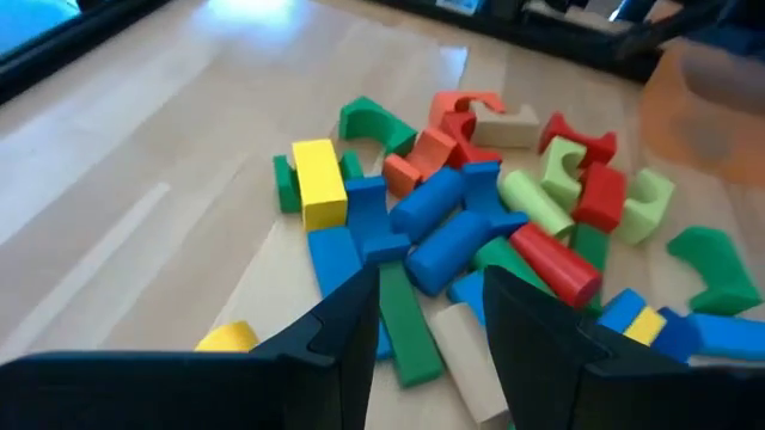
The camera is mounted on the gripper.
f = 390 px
What is the depth value of the pale green block at [524, 196]?
(A) 30 cm (B) 16 cm
(A) 30 cm
To pick up the yellow block at [323, 189], how wide is it across?
(A) 3 cm (B) 6 cm
(A) 3 cm
